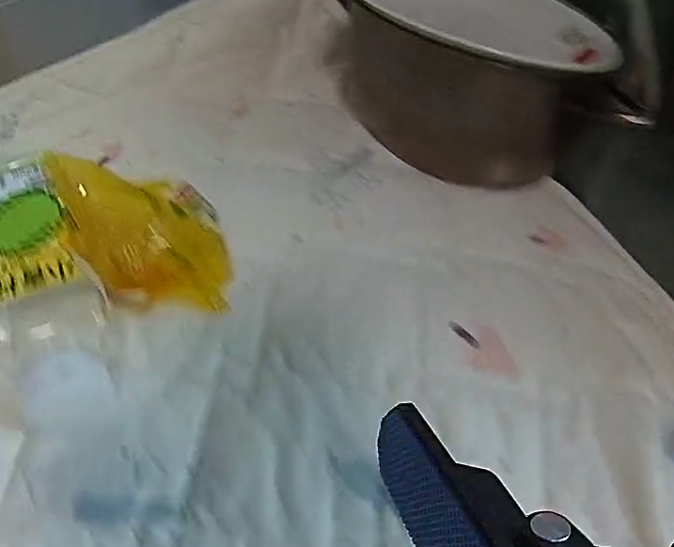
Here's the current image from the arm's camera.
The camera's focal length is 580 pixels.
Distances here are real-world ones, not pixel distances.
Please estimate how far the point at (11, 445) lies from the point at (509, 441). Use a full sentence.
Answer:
The distance of the point at (11, 445) from the point at (509, 441) is about 22.0 centimetres.
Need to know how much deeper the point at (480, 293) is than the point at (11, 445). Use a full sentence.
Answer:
The depth offset of the point at (480, 293) relative to the point at (11, 445) is 7.7 centimetres.
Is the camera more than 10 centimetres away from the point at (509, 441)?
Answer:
Yes
